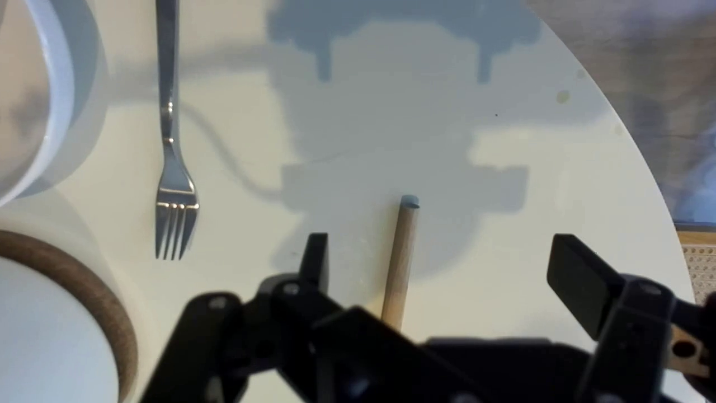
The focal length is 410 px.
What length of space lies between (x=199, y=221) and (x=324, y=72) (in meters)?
0.132

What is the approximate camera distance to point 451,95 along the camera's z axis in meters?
0.258

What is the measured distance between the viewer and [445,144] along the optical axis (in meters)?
0.268

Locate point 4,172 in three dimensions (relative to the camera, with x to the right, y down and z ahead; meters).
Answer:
(-0.217, -0.018, 0.250)

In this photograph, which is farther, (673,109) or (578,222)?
(673,109)

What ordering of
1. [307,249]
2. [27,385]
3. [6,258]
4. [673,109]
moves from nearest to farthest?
[307,249] → [27,385] → [6,258] → [673,109]

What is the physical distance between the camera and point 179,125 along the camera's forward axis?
0.262m

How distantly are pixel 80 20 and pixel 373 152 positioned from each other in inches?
7.51

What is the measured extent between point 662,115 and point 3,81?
1235mm

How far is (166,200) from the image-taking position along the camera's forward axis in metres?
0.274

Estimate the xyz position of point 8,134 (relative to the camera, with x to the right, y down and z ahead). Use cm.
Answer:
(-21.5, -4.2, 25.1)

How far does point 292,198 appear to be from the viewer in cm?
27.9

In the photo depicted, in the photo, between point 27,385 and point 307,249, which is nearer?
point 307,249

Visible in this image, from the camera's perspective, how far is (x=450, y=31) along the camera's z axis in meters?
0.247

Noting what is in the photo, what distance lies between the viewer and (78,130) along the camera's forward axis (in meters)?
0.262

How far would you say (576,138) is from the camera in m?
0.267

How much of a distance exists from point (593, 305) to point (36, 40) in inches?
12.10

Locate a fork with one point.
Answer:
(176,182)
